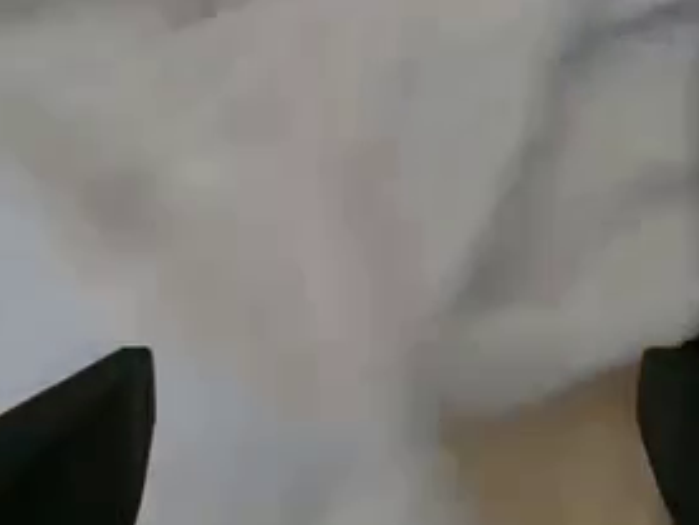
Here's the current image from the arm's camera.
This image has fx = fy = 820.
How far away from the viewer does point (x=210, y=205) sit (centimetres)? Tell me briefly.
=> Estimated at 26.6 cm.
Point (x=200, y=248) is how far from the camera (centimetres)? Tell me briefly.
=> I'd say 25.9 cm.
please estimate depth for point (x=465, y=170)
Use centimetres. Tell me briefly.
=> Close to 33.0 cm.
